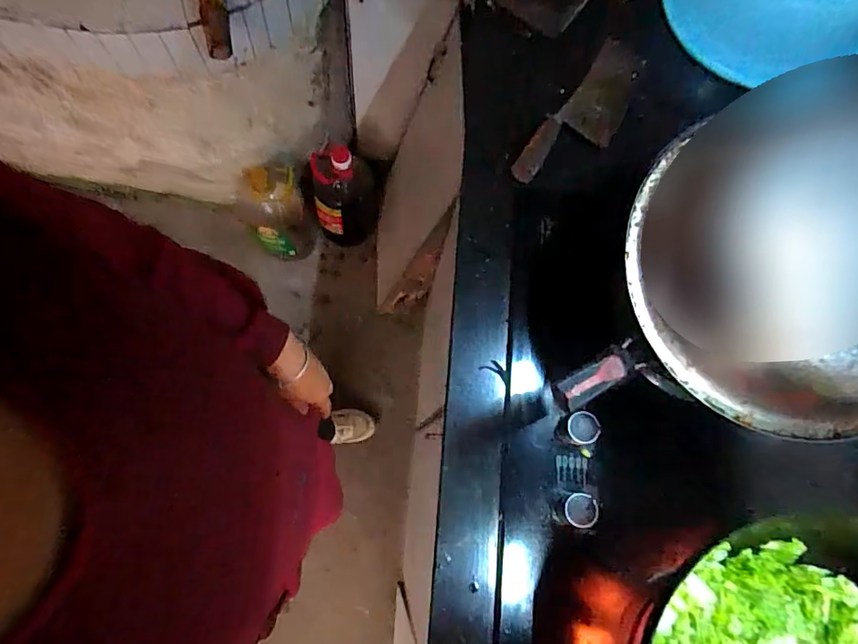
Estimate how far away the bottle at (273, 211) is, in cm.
132.0
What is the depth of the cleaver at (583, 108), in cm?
66.1
